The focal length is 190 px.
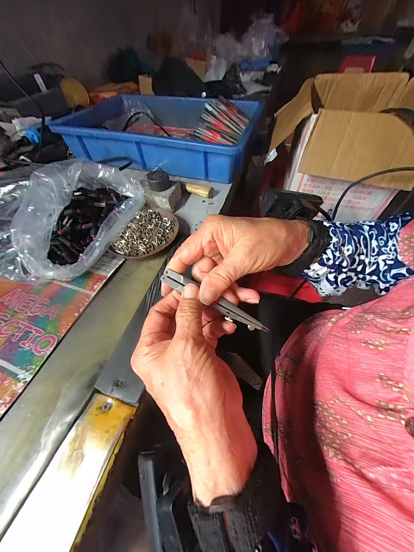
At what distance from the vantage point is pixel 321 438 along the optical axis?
17.7 centimetres

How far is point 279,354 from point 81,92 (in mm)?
842

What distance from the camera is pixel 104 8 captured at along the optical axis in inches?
26.85

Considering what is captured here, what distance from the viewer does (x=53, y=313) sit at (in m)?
0.243

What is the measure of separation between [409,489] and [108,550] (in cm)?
32.9

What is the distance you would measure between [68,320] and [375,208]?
0.630 metres

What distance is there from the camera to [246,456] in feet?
0.400

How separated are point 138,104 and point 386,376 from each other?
783 mm

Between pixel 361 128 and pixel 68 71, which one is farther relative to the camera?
pixel 68 71

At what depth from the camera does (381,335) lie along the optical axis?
0.564 ft

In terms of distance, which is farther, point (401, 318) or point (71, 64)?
point (71, 64)

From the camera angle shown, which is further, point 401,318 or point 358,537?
point 401,318

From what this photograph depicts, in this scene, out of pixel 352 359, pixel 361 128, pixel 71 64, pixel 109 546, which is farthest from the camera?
pixel 71 64

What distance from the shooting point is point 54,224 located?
0.293 m

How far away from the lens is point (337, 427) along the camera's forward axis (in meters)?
0.173

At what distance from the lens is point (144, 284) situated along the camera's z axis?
0.267 meters

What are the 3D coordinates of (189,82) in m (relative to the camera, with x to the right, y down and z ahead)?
(-0.083, -0.897, 0.893)

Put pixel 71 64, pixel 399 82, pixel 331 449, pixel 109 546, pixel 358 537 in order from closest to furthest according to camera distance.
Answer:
pixel 358 537 → pixel 331 449 → pixel 109 546 → pixel 399 82 → pixel 71 64

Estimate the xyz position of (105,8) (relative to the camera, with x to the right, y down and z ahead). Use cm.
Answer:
(-36.1, -95.1, 68.4)

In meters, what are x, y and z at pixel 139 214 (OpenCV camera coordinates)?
(-0.114, -0.105, 0.325)

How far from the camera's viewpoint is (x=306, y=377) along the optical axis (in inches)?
9.87

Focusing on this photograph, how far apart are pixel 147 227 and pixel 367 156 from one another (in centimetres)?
41.0

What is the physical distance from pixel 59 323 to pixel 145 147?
364 millimetres
